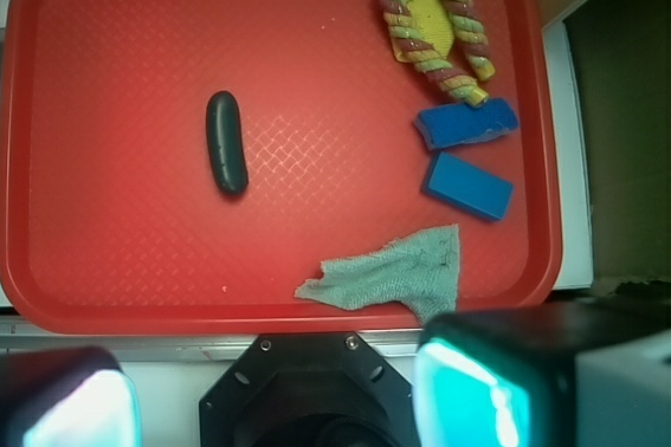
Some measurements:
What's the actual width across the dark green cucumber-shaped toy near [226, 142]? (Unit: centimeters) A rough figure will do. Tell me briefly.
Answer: Roughly 2 centimetres.
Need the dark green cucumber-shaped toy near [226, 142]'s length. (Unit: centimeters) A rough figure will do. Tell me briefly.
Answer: I'd say 7 centimetres.
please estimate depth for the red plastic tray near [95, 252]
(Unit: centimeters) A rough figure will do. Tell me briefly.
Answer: 28 centimetres, roughly.
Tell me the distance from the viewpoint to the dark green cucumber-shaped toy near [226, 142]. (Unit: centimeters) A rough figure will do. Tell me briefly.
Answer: Estimated at 26 centimetres.
